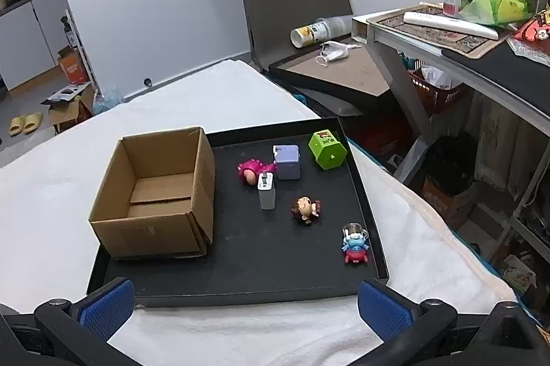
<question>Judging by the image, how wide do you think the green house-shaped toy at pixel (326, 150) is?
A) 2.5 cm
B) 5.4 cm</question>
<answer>B</answer>
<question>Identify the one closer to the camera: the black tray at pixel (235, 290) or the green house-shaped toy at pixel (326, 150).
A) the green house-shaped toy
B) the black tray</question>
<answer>B</answer>
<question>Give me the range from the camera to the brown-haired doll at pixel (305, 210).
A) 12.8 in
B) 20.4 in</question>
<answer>B</answer>
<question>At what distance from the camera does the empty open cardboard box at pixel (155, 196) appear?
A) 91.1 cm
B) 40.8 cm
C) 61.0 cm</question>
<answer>C</answer>
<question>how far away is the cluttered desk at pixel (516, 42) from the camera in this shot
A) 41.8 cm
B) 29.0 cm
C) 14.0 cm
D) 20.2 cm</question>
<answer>A</answer>
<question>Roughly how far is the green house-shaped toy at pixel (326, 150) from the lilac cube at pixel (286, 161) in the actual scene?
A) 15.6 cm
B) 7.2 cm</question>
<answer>B</answer>
